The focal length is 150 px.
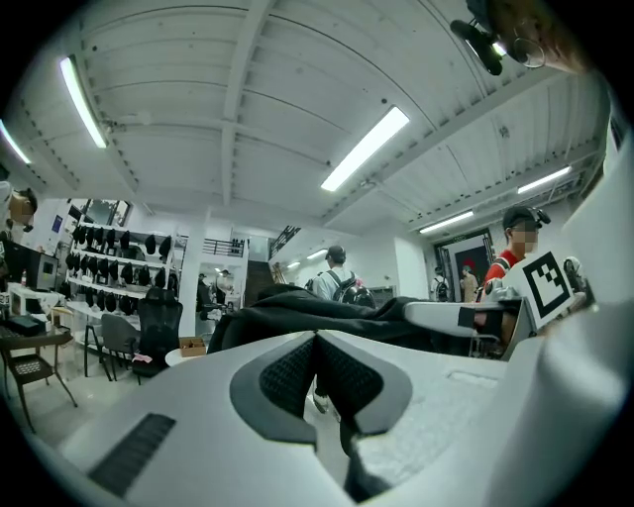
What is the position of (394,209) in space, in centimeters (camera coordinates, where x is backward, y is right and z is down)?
(-293.1, 172.1, -102.8)

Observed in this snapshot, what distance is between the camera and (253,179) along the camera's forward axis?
84.60 inches

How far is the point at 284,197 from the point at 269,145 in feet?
3.69

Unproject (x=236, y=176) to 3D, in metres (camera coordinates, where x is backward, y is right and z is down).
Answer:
(-2.046, -1.242, -1.271)

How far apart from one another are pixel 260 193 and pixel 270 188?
267 mm

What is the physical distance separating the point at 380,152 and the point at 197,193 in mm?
3059

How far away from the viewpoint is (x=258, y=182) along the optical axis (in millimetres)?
2228

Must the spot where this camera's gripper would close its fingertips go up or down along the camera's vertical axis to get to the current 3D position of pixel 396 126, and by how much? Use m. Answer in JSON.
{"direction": "up", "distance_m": 1.160}

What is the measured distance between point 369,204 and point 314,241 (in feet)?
7.36

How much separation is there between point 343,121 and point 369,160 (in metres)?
0.70

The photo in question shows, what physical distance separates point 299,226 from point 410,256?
277.1cm

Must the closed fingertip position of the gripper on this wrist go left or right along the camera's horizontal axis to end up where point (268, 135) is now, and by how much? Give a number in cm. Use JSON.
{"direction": "left", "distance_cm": 54.1}

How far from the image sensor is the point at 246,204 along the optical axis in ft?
8.68

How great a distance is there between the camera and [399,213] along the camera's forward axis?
307.9cm

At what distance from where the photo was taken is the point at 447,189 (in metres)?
2.09

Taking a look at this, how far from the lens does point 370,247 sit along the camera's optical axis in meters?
3.65

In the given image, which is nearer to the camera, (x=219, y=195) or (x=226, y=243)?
(x=219, y=195)

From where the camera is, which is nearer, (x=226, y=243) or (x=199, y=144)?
(x=199, y=144)

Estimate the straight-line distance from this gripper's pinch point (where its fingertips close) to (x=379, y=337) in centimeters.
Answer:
11.7

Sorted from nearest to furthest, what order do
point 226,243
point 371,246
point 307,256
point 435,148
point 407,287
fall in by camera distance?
point 435,148, point 407,287, point 371,246, point 307,256, point 226,243

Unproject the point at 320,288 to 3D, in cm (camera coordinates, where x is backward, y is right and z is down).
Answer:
(-126.8, 4.8, 27.3)

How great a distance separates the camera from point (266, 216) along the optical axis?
111.16 inches

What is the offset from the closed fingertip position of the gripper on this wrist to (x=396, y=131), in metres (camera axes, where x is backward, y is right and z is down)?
(-0.865, 0.700, -1.145)

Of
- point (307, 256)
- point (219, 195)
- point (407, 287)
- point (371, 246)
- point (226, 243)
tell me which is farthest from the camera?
point (226, 243)

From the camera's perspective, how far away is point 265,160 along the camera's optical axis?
180.2 centimetres

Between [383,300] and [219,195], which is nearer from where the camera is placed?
[219,195]

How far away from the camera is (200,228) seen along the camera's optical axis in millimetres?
2160
